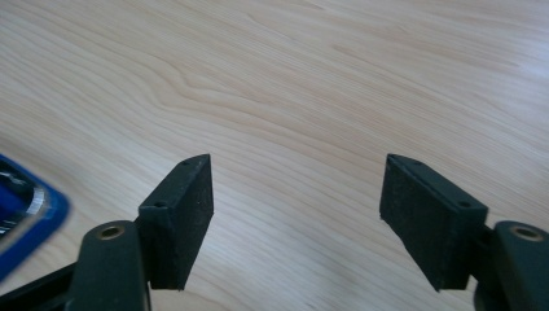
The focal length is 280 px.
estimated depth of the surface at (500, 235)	6 centimetres
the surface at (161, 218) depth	7 centimetres
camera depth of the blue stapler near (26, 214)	13 centimetres
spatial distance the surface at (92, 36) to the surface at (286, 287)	26 centimetres
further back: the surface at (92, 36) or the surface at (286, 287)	The surface at (92, 36)
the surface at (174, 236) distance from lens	7 centimetres
